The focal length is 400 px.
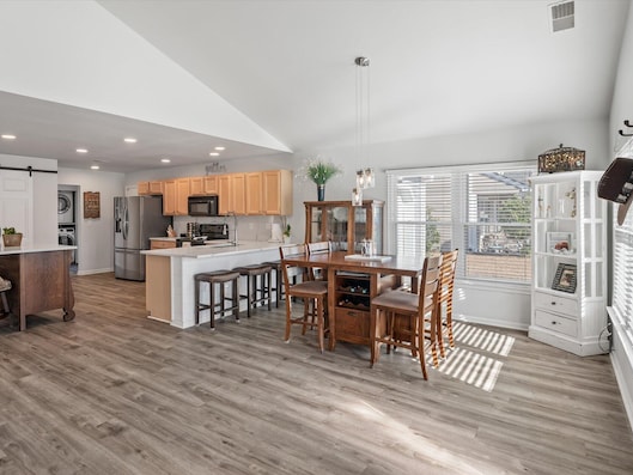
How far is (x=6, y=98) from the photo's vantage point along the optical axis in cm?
348

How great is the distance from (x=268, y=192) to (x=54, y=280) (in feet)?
10.7

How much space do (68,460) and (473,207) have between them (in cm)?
476

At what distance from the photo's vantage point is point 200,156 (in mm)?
6927

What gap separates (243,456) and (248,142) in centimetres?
437

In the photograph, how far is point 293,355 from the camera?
3.84 meters

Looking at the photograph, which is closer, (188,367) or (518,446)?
(518,446)

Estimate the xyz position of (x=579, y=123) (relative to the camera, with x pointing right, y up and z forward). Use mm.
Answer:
(2832, 1223, 4415)

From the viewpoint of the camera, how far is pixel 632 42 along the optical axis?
278 cm

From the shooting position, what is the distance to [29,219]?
23.0 ft

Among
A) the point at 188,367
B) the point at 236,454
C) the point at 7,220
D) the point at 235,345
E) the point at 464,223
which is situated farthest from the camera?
the point at 7,220

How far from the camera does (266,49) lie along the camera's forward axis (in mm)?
4036

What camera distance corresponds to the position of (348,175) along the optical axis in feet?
19.9

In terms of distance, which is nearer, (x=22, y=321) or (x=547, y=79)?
(x=547, y=79)

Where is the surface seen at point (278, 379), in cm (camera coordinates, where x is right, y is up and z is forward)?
(-31, -116, 328)

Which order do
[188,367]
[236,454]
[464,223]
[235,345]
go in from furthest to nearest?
[464,223]
[235,345]
[188,367]
[236,454]

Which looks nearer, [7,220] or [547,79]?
[547,79]

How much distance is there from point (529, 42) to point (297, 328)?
3.62m

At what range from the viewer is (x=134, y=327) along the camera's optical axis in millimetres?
4769

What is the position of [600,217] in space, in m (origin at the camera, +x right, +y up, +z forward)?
(2.78, 0.20, 4.02)

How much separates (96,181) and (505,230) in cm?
845

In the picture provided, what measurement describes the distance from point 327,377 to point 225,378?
84 centimetres

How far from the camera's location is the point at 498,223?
4981 mm
